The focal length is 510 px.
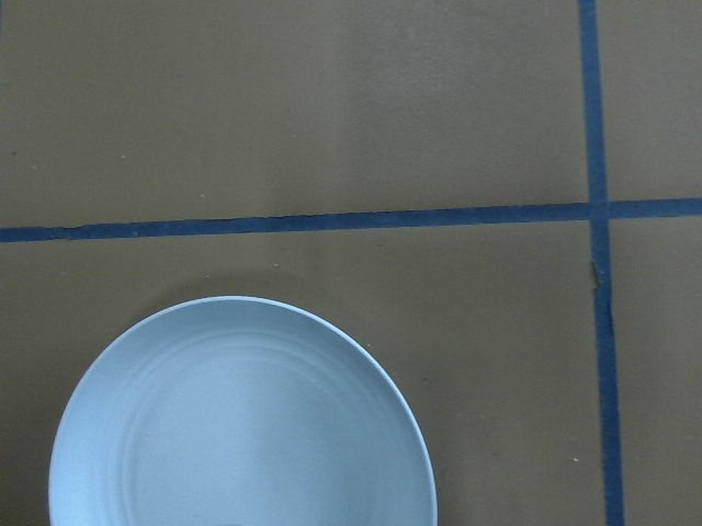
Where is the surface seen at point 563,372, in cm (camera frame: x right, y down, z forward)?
(12.2, 6.4, 29.3)

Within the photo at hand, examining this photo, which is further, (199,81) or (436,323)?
(199,81)

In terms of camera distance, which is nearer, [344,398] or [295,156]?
[344,398]

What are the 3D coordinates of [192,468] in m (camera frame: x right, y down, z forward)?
(-0.100, 0.129, 0.316)

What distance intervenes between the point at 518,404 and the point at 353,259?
5.10 inches

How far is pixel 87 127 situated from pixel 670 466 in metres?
0.418

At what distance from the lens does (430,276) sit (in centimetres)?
30.7

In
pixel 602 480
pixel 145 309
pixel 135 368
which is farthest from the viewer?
pixel 145 309

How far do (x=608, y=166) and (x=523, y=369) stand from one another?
129 mm

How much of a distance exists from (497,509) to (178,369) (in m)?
0.208

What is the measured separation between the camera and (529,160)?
0.992ft

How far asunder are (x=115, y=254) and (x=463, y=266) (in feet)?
0.743

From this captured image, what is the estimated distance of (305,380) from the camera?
0.308 m

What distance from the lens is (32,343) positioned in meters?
0.343

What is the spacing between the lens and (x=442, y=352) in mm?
304

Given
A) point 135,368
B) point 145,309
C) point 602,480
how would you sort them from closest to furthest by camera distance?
point 602,480, point 135,368, point 145,309

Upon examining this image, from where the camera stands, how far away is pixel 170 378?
0.317 m

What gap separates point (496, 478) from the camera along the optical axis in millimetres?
295

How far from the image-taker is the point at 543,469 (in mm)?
292

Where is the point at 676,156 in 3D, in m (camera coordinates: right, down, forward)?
(0.186, -0.061, 0.291)

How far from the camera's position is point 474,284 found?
0.994 feet

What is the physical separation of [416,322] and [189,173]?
0.176m

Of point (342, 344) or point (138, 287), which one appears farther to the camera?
point (138, 287)
